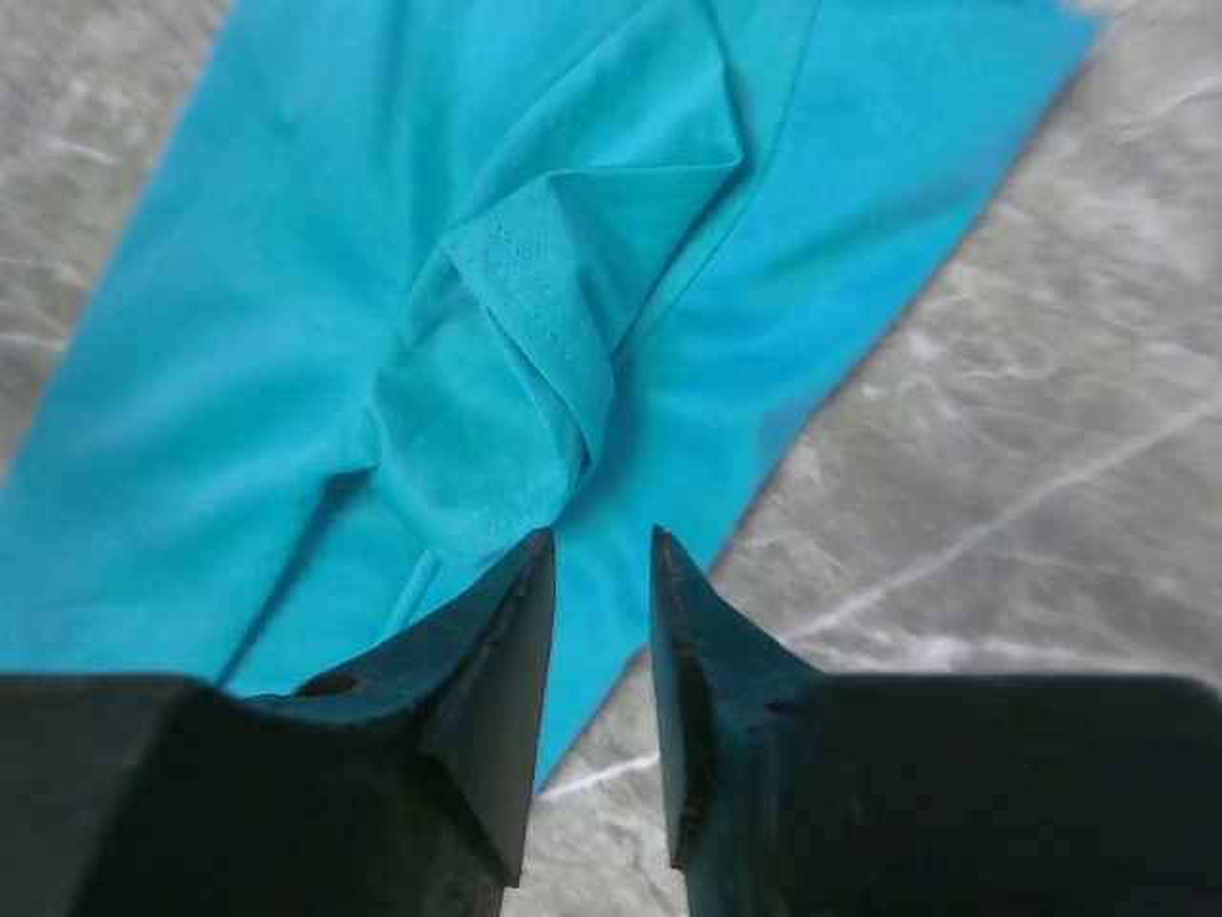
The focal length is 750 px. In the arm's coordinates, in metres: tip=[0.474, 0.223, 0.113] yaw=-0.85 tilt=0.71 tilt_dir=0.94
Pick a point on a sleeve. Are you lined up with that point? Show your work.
Sleeve: at (547, 325)
Where the gripper would land, going straight down: (664, 463)
Offset right in the picture ≈ -0.028 m
Offset up in the picture ≈ 0.043 m
Picture right, in the arm's axes = (cos(yaw), sin(yaw)) = (cos(-0.85), sin(-0.85)) = (0.660, -0.751)
Picture up, in the arm's axes = (-sin(yaw), cos(yaw)) = (0.751, 0.660)
Move = offset right * picture right + offset up * picture up = -0.028 * (0.660, -0.751) + 0.043 * (0.751, 0.660) = (0.014, 0.049) m
Target = tip + move = (0.474, 0.223) + (0.014, 0.049) = (0.488, 0.272) m
Distance to move = sqrt(0.014^2 + 0.049^2) = 0.051 m
Lined up (within 0.02 m)? 0.051 >= 0.02, so no
